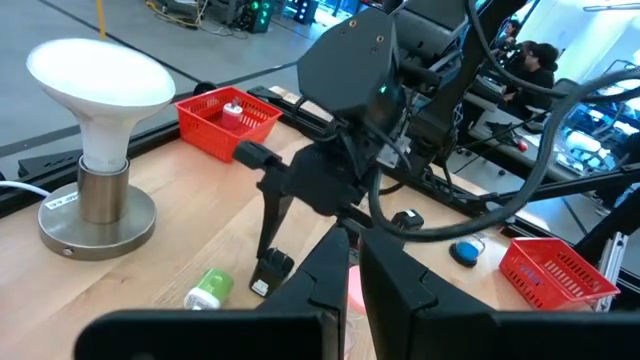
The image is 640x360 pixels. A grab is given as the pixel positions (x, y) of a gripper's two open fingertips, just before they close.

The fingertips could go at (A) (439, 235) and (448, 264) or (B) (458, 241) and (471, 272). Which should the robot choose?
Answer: B

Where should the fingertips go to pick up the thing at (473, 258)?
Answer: [[446, 241], [480, 269]]

